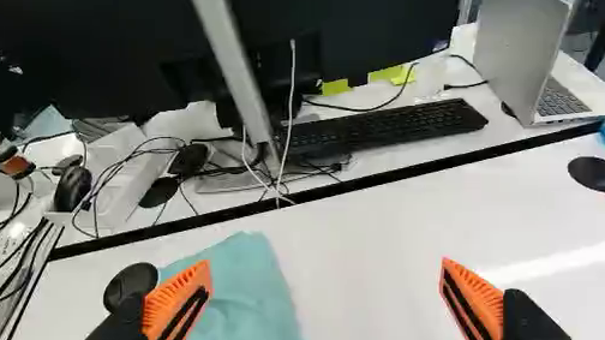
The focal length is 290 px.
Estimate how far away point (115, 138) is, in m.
0.608
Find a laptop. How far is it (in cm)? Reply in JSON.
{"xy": [522, 17], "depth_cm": 53.8}
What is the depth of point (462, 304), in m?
0.149
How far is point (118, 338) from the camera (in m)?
0.112
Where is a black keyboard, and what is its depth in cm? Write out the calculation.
Location: (343, 135)
Endpoints: (291, 143), (477, 112)
Size in pixels = √((477 − 291)² + (143 − 112)²) = 189 px
Actual size ≈ 40.2 cm
Distance = focal length × actual size / size in pixels = 290 × 40.2 / 189 = 61.7 cm
